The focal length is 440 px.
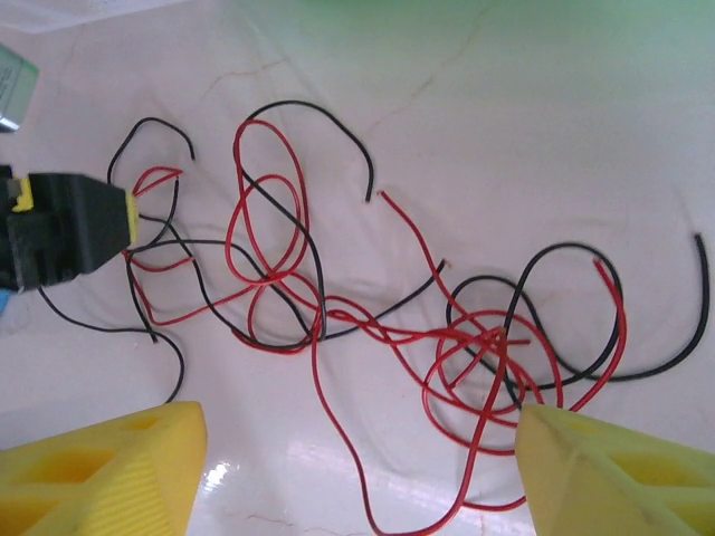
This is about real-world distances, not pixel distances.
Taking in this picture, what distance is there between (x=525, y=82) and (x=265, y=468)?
0.324 metres

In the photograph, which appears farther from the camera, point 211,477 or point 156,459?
point 211,477

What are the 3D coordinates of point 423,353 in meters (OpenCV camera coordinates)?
(0.045, 0.056, 0.287)

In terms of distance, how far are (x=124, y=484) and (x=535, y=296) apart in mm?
245

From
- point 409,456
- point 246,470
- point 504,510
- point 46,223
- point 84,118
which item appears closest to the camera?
point 46,223

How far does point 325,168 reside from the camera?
0.329 metres

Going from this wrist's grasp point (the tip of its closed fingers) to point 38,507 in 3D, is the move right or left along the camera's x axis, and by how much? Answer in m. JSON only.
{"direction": "left", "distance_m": 0.044}

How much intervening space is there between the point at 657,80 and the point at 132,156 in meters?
0.418

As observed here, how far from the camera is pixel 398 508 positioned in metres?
0.284

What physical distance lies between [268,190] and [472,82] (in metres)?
0.169

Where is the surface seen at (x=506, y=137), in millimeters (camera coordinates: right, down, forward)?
(97, -83, 279)

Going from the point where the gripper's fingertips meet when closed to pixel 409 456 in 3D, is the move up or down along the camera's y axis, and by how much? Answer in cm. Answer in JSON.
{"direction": "down", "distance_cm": 8.9}

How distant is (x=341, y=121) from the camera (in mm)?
328

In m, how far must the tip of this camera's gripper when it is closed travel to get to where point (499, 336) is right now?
0.182

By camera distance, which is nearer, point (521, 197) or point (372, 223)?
point (521, 197)

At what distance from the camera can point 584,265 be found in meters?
0.255

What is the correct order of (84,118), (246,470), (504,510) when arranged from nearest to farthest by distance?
(504,510) → (246,470) → (84,118)

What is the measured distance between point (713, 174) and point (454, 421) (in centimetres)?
20.1

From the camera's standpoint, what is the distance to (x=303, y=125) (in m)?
0.341

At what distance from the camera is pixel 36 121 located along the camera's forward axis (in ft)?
1.570

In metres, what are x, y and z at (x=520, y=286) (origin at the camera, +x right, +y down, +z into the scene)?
(0.095, 0.011, 0.253)

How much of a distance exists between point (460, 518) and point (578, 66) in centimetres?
28.7

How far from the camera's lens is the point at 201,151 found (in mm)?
380

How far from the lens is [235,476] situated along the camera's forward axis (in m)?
0.336

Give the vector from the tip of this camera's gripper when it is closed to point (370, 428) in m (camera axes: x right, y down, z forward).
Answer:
(0.009, 0.075, 0.203)

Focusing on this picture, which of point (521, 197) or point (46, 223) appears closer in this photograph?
point (46, 223)

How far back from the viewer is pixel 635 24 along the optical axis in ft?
0.839
